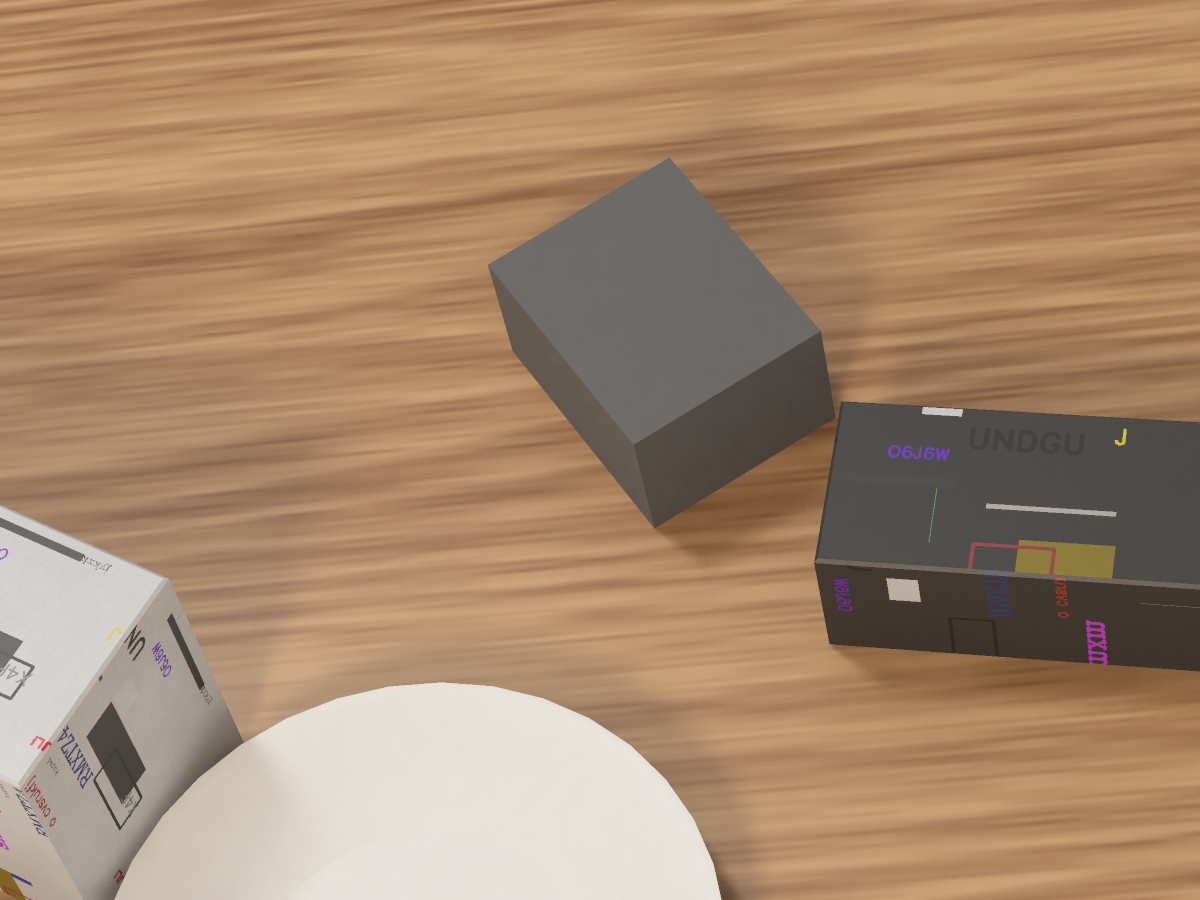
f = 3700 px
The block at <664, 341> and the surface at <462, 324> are 3.0 inches apart.
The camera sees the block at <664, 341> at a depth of 34.5 inches.
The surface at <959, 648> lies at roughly 33.7 inches from the camera.
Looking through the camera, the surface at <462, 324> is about 36.8 inches away.
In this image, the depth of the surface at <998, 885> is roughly 32.4 inches.
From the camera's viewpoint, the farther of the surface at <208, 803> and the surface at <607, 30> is the surface at <607, 30>.
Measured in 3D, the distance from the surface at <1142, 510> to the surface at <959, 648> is 2.2 inches.
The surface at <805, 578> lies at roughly 34.5 inches from the camera.
